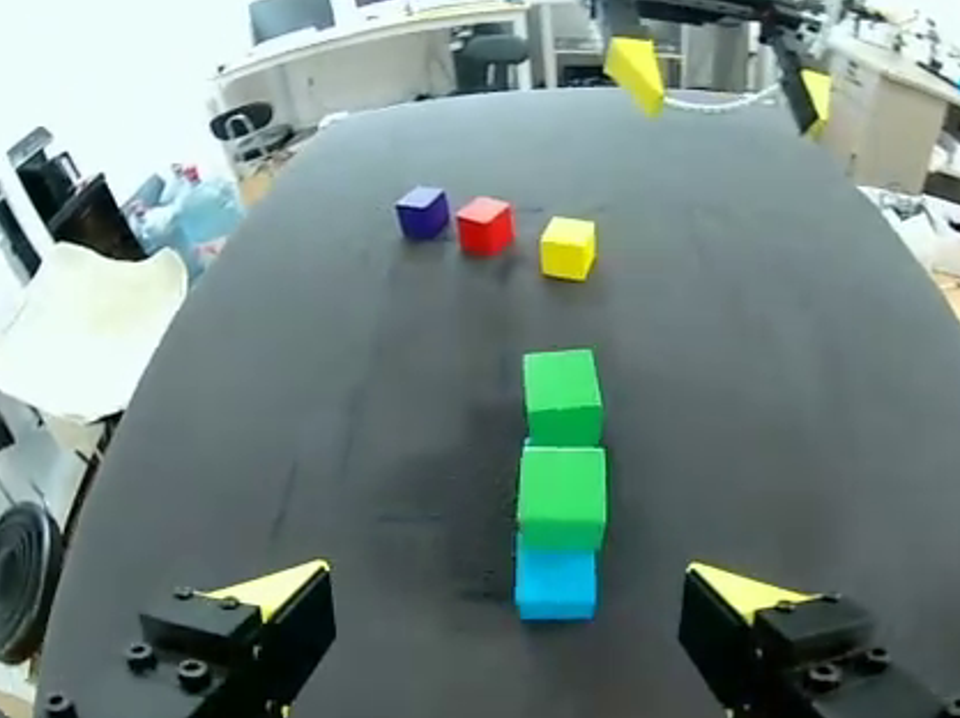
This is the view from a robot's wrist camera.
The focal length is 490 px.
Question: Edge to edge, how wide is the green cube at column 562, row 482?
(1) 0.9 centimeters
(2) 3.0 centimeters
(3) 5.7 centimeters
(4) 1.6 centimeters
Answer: (2)

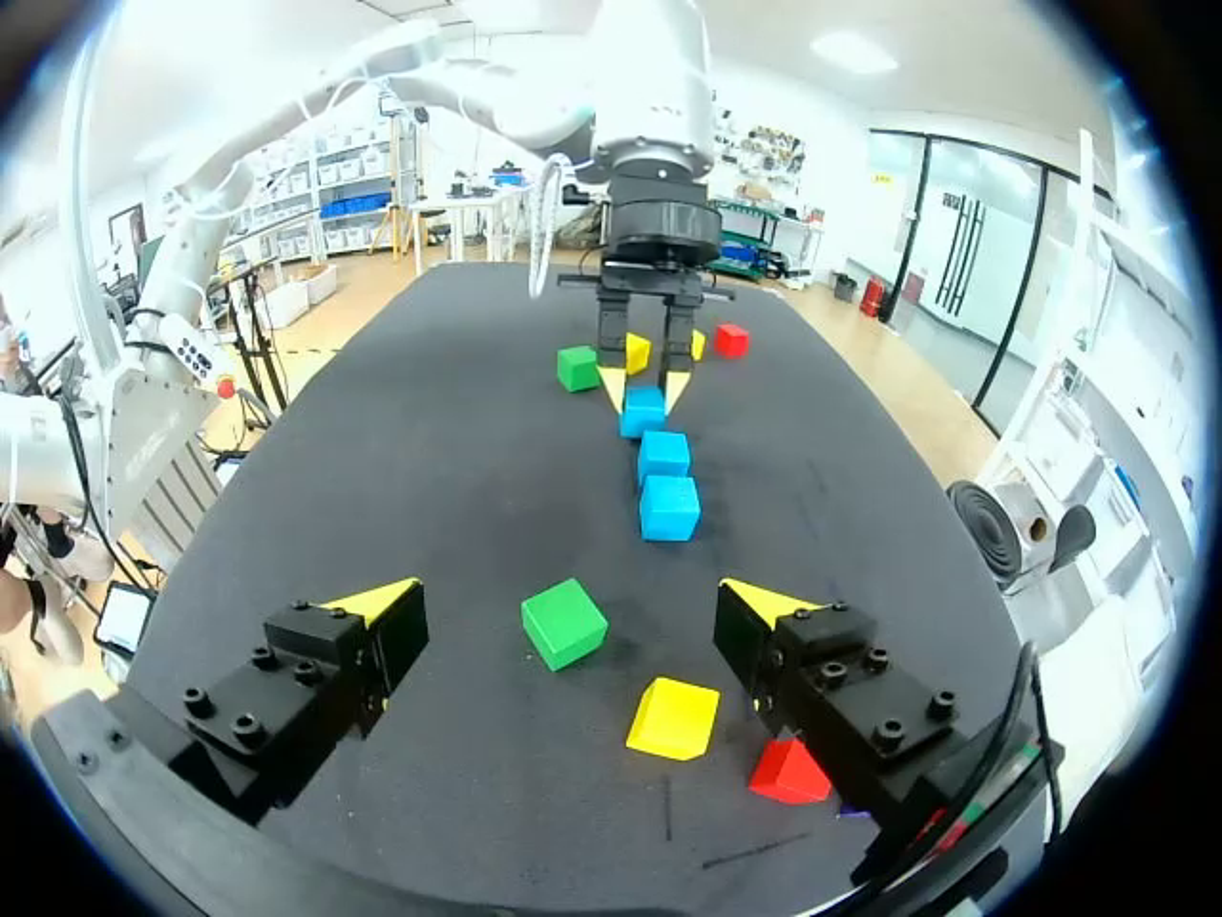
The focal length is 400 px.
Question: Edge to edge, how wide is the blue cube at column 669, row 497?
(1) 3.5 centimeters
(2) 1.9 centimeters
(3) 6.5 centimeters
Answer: (1)

